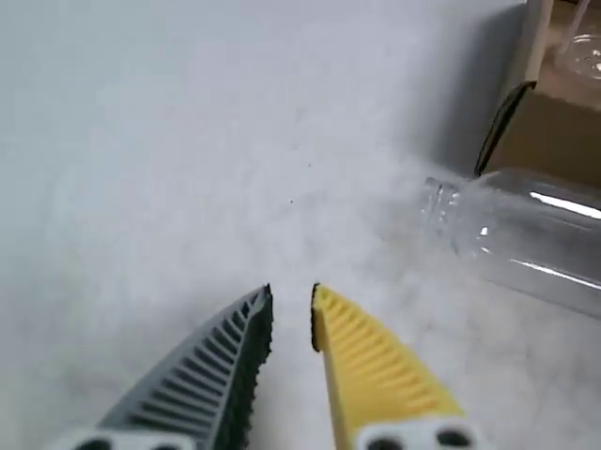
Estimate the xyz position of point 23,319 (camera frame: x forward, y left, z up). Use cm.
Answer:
(16.3, 10.6, -3.6)

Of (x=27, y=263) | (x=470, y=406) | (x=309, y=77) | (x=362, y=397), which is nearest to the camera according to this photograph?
(x=362, y=397)

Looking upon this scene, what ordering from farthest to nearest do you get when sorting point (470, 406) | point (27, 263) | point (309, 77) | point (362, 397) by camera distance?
point (309, 77) > point (27, 263) > point (470, 406) > point (362, 397)

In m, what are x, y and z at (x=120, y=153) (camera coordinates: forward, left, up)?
(0.210, 0.089, 0.036)

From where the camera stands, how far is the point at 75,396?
147 millimetres

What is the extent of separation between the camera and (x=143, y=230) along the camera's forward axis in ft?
0.608

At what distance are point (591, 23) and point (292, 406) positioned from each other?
10.53 inches

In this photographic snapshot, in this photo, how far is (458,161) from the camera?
0.670 ft

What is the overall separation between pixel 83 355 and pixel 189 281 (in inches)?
1.78

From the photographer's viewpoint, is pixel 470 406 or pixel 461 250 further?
pixel 461 250

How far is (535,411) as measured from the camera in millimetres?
142

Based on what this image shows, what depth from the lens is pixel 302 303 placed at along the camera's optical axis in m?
0.166

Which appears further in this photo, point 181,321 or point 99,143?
point 99,143

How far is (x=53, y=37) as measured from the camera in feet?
0.862

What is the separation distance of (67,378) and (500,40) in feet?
0.925

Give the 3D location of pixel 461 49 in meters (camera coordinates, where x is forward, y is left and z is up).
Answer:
(0.249, -0.094, 0.104)

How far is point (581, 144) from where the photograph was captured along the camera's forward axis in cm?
17.0

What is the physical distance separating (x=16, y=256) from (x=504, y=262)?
7.99 inches

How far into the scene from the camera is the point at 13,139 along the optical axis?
0.216m

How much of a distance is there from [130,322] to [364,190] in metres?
0.113

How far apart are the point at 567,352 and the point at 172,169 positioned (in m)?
0.181

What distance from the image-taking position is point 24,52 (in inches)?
10.00

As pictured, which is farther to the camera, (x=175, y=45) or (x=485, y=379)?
(x=175, y=45)
